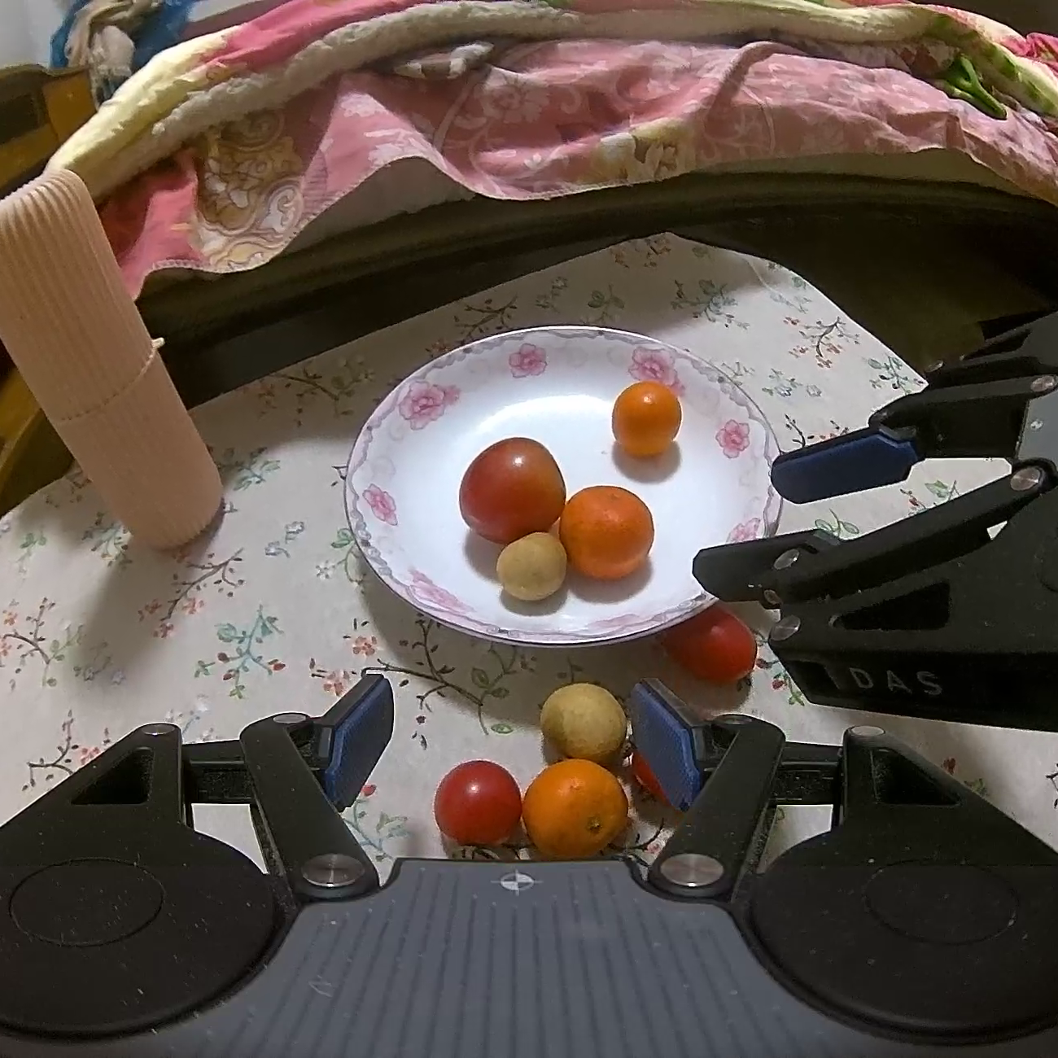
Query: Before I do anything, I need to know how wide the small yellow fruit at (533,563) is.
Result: 25 mm
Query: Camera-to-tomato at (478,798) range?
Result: 170 mm
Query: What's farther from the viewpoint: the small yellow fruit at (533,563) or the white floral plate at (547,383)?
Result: The white floral plate
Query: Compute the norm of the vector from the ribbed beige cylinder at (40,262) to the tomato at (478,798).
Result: 236 mm
